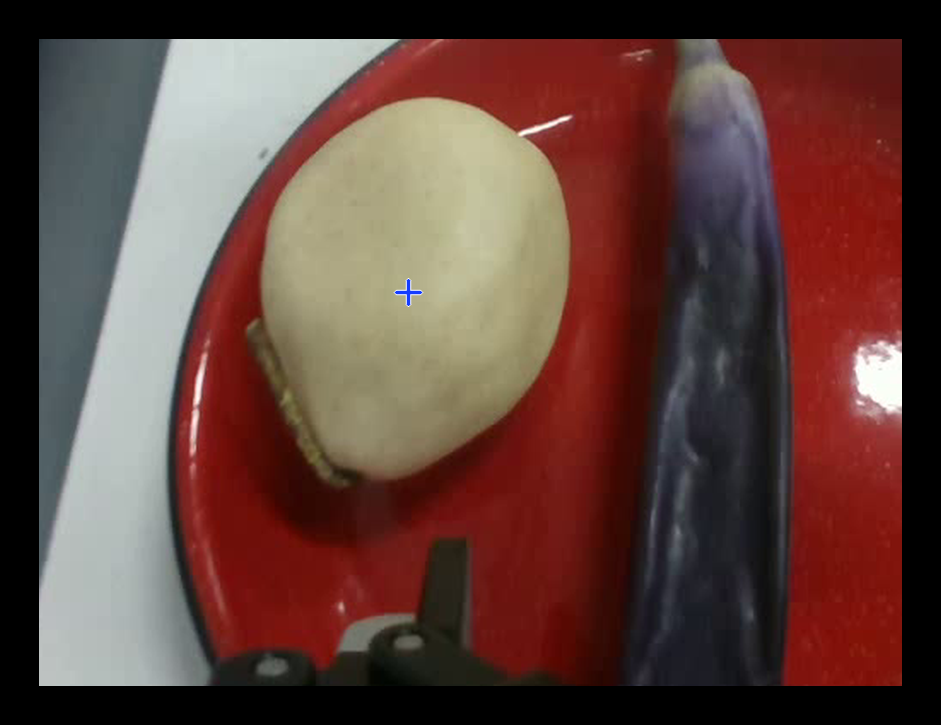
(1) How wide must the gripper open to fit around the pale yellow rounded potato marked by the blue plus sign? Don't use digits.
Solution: eighty millimetres
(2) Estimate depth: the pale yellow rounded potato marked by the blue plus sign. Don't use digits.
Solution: two hundred twenty-two millimetres
